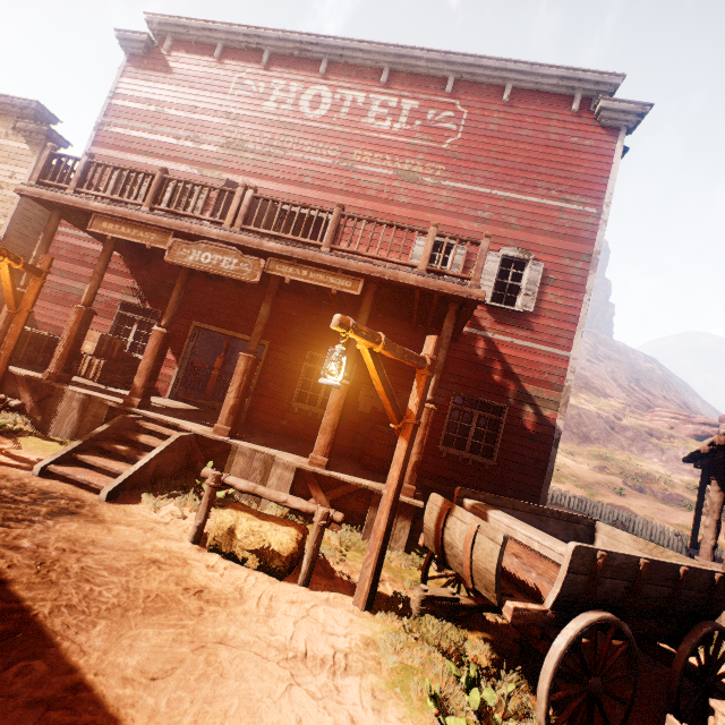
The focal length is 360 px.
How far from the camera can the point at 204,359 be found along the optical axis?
21.5 meters

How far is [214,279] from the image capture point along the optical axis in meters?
10.6

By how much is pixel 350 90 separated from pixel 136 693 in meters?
13.8

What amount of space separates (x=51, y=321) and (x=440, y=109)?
1332 centimetres

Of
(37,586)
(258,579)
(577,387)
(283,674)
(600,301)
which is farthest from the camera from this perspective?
(600,301)

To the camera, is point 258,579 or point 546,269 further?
point 546,269

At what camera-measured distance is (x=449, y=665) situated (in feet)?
11.0

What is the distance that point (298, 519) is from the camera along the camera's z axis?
6.56 metres

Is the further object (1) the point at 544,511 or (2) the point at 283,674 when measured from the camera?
(1) the point at 544,511

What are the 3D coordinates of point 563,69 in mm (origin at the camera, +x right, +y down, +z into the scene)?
(5621, -8185, 10133)

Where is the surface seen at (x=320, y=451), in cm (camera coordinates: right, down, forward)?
(-79, 165, 672)

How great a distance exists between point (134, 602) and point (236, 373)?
4.36 m

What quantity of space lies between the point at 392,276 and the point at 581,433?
142 ft

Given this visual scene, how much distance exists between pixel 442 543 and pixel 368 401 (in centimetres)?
585

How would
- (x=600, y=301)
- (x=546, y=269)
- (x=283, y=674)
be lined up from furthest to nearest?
(x=600, y=301) > (x=546, y=269) > (x=283, y=674)

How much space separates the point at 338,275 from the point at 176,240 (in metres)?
3.39

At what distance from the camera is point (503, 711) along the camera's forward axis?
325cm

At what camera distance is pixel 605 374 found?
209ft

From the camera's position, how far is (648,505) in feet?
77.8

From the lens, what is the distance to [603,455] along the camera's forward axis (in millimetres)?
35344

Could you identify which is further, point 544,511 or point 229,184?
point 229,184

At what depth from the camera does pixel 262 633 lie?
334cm

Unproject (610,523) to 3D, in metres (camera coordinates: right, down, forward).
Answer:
(13.33, 8.69, 19.52)
